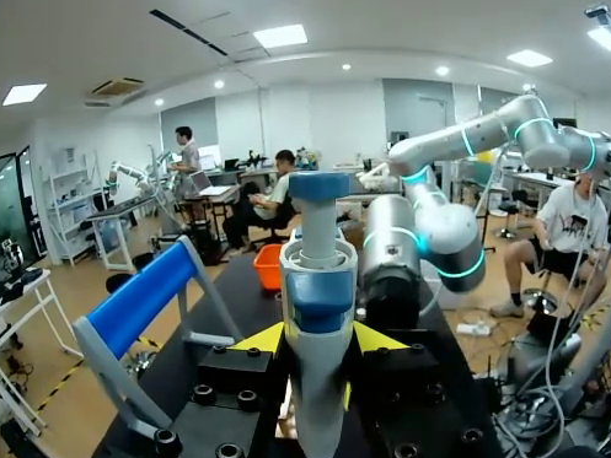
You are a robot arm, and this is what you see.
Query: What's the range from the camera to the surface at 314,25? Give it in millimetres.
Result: 2387 millimetres.
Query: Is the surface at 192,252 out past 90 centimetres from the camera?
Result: No.
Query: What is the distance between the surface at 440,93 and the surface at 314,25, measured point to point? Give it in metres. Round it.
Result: 3.78 metres.
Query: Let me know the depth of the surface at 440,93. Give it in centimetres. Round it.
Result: 470 centimetres.
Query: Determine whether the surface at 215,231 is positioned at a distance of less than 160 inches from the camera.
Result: Yes.
